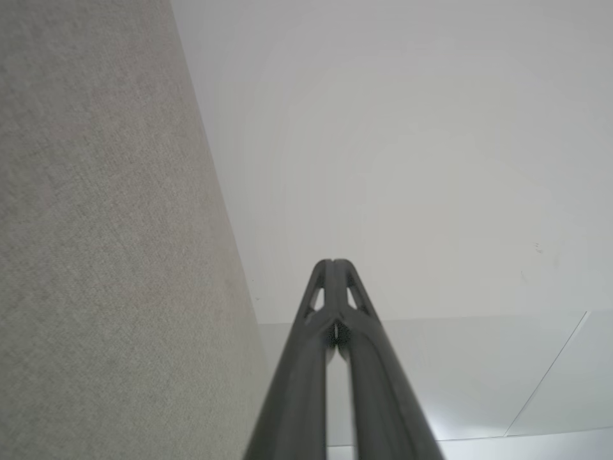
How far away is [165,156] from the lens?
286 millimetres

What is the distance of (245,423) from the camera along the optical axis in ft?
1.516

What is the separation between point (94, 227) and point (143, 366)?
109 mm

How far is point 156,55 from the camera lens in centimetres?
28.4

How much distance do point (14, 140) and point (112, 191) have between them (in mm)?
66

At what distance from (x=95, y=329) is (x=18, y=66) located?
146 mm

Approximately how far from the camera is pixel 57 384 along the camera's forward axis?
0.173 metres

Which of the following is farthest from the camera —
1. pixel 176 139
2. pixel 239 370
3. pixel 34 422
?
pixel 239 370

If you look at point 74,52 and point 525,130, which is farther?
point 525,130

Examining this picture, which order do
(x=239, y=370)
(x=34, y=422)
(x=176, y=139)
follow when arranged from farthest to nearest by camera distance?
(x=239, y=370) → (x=176, y=139) → (x=34, y=422)

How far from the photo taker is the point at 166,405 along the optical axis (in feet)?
0.873

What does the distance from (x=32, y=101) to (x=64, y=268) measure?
87 millimetres

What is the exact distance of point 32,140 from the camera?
16.2 centimetres

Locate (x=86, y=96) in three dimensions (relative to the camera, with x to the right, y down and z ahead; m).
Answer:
(-0.134, -0.082, 0.197)

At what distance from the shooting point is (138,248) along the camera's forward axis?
0.240 meters

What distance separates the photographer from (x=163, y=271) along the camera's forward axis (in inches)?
10.72

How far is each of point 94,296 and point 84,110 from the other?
0.368 feet

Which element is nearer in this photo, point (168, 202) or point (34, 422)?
point (34, 422)

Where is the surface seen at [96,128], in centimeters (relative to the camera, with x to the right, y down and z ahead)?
(-13.2, -6.4, 20.5)

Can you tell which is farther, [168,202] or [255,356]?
[255,356]

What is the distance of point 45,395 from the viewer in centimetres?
16.6

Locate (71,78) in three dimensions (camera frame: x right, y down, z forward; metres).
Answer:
(-0.136, -0.088, 0.187)

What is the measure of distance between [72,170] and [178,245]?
124mm
